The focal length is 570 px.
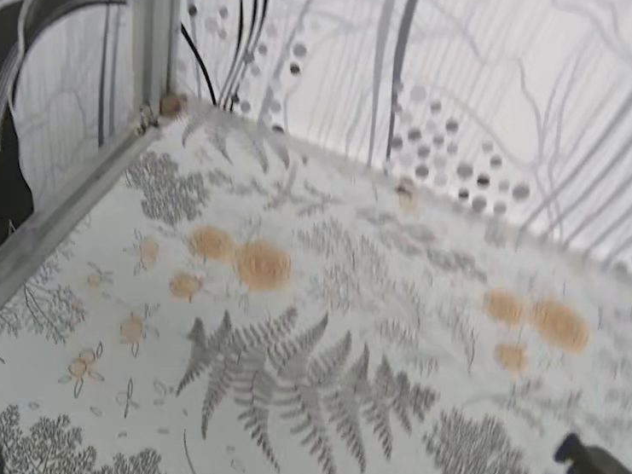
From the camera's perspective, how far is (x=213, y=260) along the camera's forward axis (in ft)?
1.305

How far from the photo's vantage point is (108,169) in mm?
433

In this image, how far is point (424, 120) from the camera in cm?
48.7

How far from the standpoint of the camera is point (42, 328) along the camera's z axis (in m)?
0.338

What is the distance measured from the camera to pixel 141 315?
35.8 centimetres

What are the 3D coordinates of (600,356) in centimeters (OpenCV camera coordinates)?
(19.1, 7.2, 42.6)

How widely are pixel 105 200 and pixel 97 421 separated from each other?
0.154 meters

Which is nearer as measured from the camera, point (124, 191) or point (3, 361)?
point (3, 361)

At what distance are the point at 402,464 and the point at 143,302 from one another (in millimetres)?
174

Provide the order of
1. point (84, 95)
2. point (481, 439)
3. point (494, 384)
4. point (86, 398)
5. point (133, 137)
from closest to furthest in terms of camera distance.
point (86, 398) → point (481, 439) → point (494, 384) → point (84, 95) → point (133, 137)

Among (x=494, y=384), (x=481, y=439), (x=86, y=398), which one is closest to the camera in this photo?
(x=86, y=398)

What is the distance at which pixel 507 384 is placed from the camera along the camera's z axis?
393 mm

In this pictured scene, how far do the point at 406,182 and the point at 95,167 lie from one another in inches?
10.08

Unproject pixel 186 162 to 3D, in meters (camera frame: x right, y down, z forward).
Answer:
(-0.104, -0.057, 0.449)

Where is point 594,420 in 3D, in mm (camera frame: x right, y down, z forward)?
(170, 102, 393)

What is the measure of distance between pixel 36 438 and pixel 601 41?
428mm

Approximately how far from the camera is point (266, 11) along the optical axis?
1.530 ft

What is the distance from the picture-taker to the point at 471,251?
1.510 feet

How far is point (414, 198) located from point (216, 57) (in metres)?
0.212

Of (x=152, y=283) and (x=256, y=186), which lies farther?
(x=256, y=186)

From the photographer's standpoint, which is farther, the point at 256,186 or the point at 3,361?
the point at 256,186

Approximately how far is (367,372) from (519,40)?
0.251m

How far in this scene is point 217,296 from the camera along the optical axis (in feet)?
1.248
